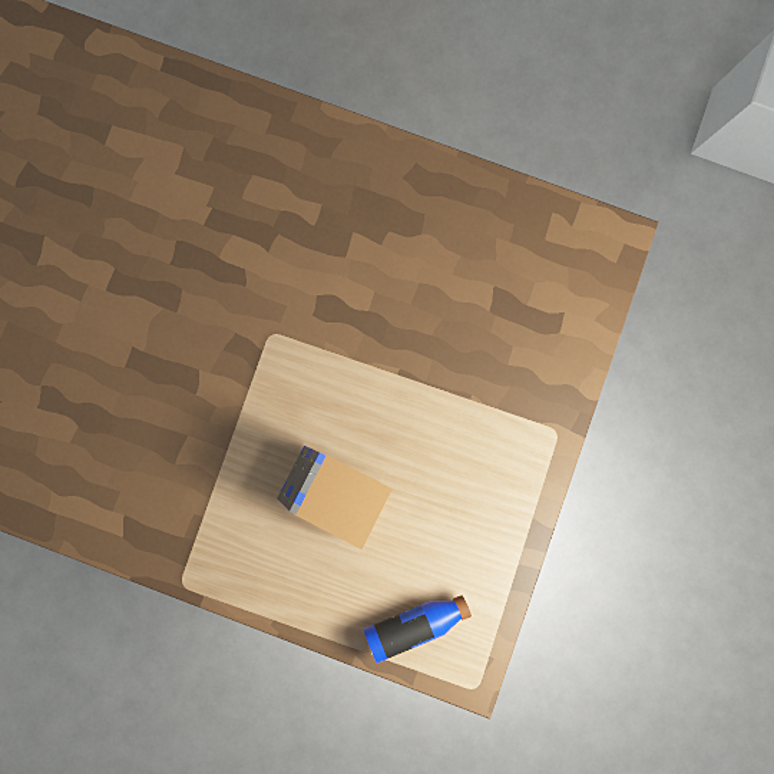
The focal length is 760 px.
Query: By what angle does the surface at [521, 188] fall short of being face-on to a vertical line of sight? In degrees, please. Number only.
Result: 0
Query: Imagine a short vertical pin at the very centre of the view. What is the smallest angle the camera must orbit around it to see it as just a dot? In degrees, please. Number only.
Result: 8
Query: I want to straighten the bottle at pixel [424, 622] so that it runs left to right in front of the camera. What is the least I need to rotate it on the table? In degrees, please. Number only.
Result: 22
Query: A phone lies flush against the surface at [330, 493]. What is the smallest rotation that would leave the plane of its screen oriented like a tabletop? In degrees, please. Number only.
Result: 0
